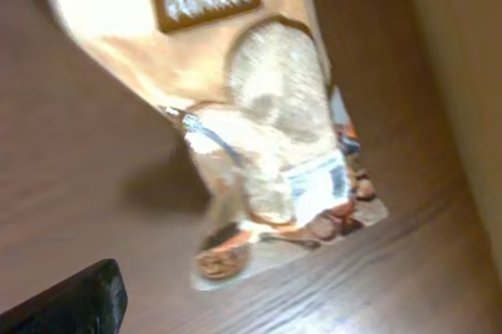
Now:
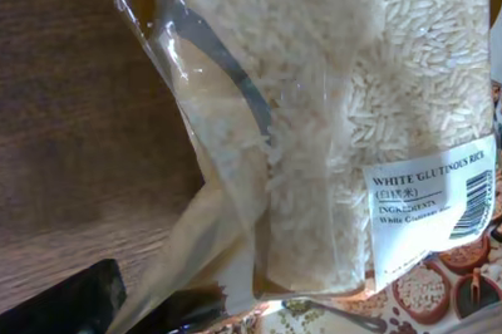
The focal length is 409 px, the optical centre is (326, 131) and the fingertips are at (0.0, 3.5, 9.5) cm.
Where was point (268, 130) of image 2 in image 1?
[240, 164]
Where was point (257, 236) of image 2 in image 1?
[243, 203]
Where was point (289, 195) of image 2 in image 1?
[253, 187]
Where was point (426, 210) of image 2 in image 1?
[314, 187]
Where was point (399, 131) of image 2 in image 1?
[294, 155]
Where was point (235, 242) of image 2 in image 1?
[235, 208]
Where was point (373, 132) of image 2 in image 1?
[283, 158]
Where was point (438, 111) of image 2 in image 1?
[310, 143]
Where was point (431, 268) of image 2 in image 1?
[325, 217]
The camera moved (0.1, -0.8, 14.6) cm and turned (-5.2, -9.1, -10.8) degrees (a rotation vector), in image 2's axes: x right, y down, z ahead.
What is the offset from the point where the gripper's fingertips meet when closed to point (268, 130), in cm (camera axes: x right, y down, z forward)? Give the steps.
Match in image 1: (240, 164)
Lens distortion: small
With the camera's turn undone = (240, 164) rotated by (5.2, 9.1, 10.8) degrees = (305, 116)
Shift in x = 305 - 268 = 37 px
Pixels from centre = 305 - 326 = -21 px
Depth = (focal length * move right - pixels from centre * move ahead) / shift = (409 * 0.1 - (-21) * 14.6) / 37 = (40.9 - (-306.6)) / 37 = 347.5 / 37 = 9.4 cm
Right of the camera = (x - centre x) * depth / focal length = (268 - 326) * 9.4 / 409 = -1.3 cm
Down from the camera = (y - centre y) * depth / focal length = (130 - 131) * 9.4 / 409 = 0.0 cm
Offset = (right, down, depth) - fingertips = (-1.3, 0.0, 9.4) - (0.0, 3.5, 9.5) = (-1.3, -3.5, -0.1) cm
Between the fingers? no
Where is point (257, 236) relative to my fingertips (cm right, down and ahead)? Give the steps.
Match in image 1: (243, 203)
Lens distortion: small
With the camera's turn undone = (243, 203) rotated by (5.2, 9.1, 10.8) degrees = (301, 154)
Shift in y = 154 - 236 = -82 px
Pixels from centre = 154 - 131 = 23 px
Depth = (focal length * move down - pixels from centre * move ahead) / shift = (409 * (-0.8) - 23 * 14.6) / (-82) = (-327.2 - 335.8) / (-82) = -663 / (-82) = 8.1 cm
Right of the camera = (x - centre x) * depth / focal length = (257 - 326) * 8.1 / 409 = -1.4 cm
Down from the camera = (y - centre y) * depth / focal length = (236 - 131) * 8.1 / 409 = 2.1 cm
Offset = (right, down, depth) - fingertips = (-1.4, 2.1, 8.1) - (0.0, 3.5, 9.5) = (-1.4, -1.4, -1.4) cm
Between the fingers? no
